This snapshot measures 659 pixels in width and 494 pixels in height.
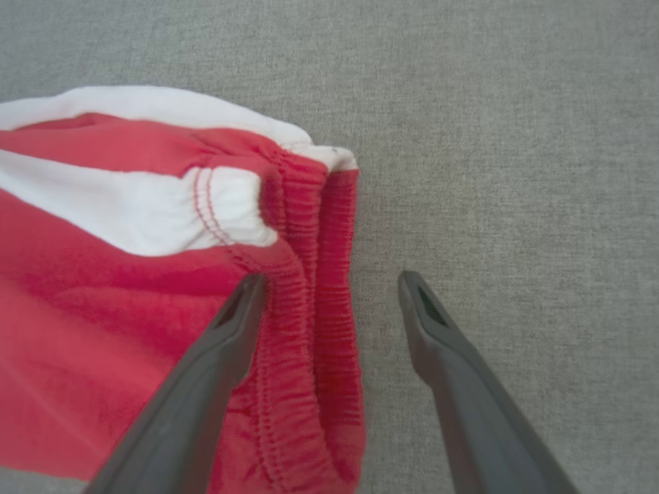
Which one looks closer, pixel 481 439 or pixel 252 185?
pixel 481 439

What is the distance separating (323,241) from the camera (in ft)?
0.395

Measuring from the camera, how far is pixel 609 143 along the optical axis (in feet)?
0.374

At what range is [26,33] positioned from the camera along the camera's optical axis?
0.616ft

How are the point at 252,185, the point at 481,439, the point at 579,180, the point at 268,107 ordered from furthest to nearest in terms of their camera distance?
1. the point at 268,107
2. the point at 579,180
3. the point at 252,185
4. the point at 481,439

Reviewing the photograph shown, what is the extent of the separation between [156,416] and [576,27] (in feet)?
0.600

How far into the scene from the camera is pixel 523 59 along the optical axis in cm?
12.6

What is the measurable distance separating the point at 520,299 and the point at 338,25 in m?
0.131

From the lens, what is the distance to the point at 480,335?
11.1 centimetres

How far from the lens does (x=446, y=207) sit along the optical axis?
0.394 feet

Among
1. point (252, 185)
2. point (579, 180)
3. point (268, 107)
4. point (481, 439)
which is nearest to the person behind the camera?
point (481, 439)

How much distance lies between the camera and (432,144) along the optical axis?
0.412 ft

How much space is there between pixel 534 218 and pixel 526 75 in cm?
5.5

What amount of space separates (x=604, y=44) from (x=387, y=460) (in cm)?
17.2

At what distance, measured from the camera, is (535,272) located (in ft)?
0.364

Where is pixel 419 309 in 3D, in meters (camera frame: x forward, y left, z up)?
(0.089, -0.024, -0.017)

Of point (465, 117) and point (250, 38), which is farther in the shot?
point (250, 38)

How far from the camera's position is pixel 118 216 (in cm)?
10.6

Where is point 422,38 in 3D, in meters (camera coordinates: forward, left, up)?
(0.136, -0.037, 0.083)

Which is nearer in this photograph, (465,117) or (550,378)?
(550,378)

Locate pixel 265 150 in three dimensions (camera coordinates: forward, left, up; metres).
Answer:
(0.109, 0.020, 0.030)

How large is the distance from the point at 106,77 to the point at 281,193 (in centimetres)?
12.5

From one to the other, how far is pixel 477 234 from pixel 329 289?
0.056 m
